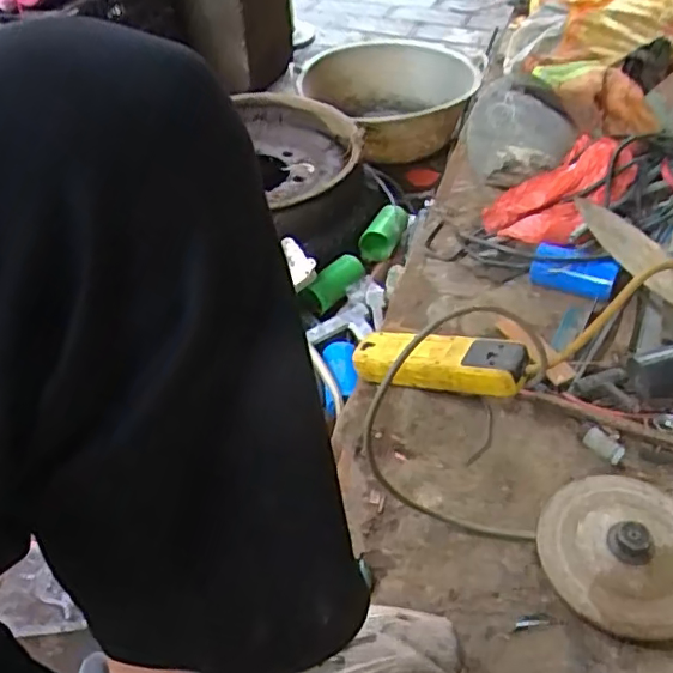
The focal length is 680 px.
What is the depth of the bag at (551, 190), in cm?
91.1
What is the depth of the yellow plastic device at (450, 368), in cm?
72.9
